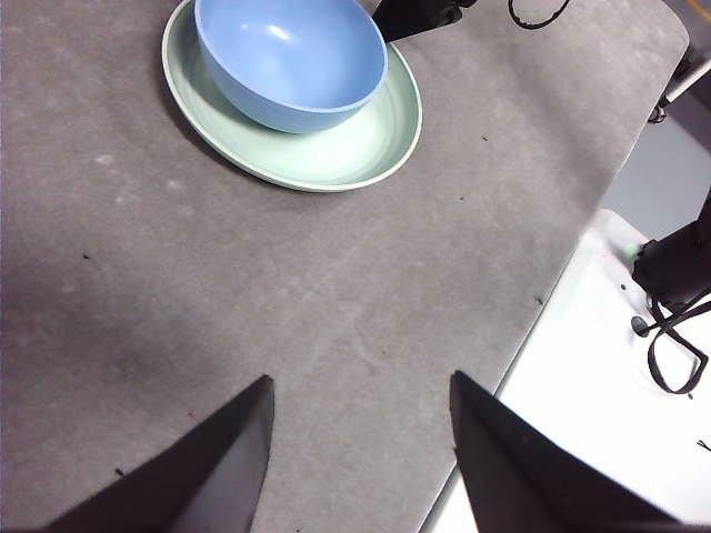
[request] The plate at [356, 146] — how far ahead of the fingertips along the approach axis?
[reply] About 312 millimetres
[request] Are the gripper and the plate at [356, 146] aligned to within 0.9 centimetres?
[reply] No
